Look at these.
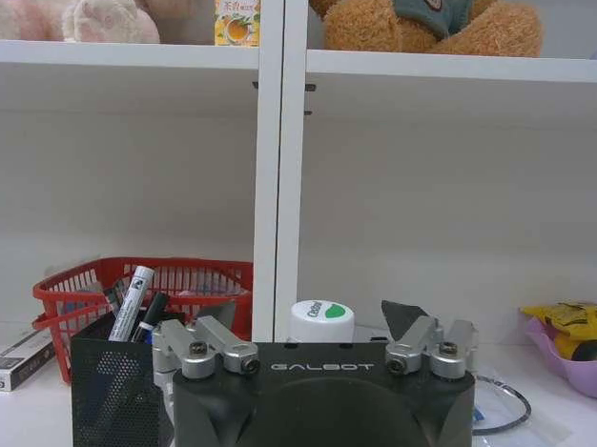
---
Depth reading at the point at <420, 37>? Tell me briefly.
39.7 cm or so.
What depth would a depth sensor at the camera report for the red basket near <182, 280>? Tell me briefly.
The camera is 54.8 cm from the red basket near <182, 280>.
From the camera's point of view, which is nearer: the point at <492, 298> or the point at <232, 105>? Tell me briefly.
It looks like the point at <232, 105> is nearer.
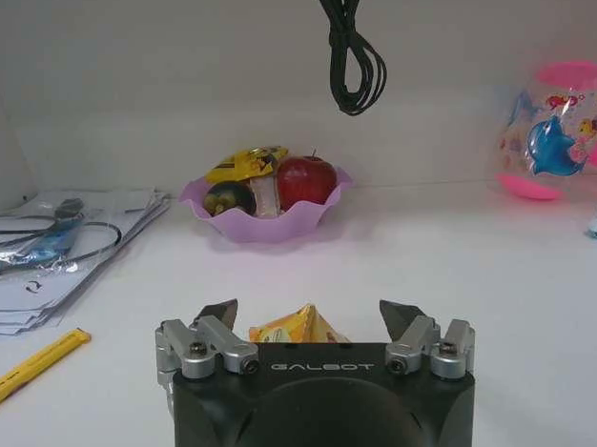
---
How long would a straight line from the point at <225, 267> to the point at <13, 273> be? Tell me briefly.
Somewhere around 22.7 cm.
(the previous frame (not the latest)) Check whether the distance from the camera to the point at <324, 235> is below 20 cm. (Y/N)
N
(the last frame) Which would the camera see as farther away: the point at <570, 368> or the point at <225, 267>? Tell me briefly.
The point at <225, 267> is further away.
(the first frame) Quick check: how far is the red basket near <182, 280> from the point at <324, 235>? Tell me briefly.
Roughly 22.0 cm.
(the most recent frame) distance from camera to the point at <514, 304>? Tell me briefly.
It's about 32.5 cm away.
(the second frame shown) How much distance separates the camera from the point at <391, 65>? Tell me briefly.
I'd say 52.1 cm.
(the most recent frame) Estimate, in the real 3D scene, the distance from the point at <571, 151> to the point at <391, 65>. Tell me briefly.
roughly 24.9 cm
